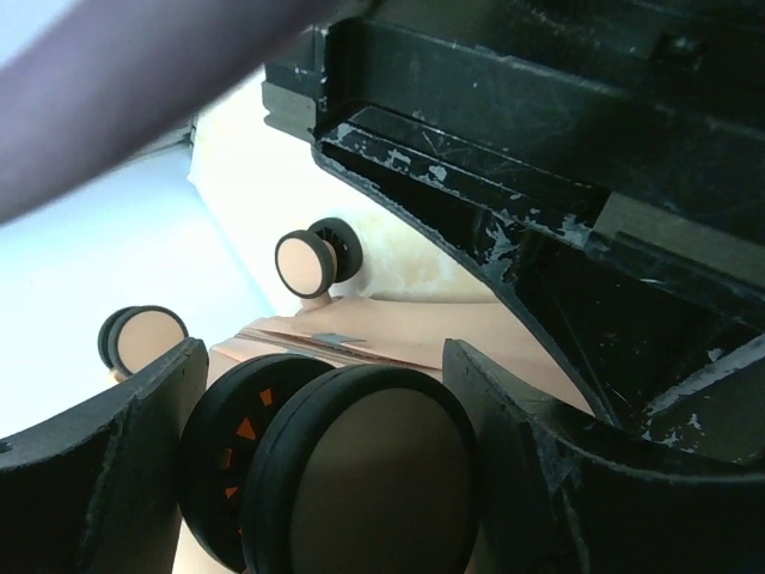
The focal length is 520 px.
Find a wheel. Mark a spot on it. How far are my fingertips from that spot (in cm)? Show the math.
Where the fingertips would meet: pixel (325, 354), depth ≈ 14.9 cm
Wheel: pixel (237, 407), depth ≈ 10.0 cm
Forward = object depth − fingertip depth = 10.0 − 14.9 = -4.9 cm
Right of the fingertips ≈ -1.7 cm
Down from the fingertips ≈ 0.4 cm
Total distance = √(forward² + right² + down²) = √((-4.9)² + (-1.7)² + 0.4²) = 5.2 cm
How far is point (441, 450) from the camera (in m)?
0.098
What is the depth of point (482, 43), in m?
0.053
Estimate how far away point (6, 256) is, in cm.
54.1
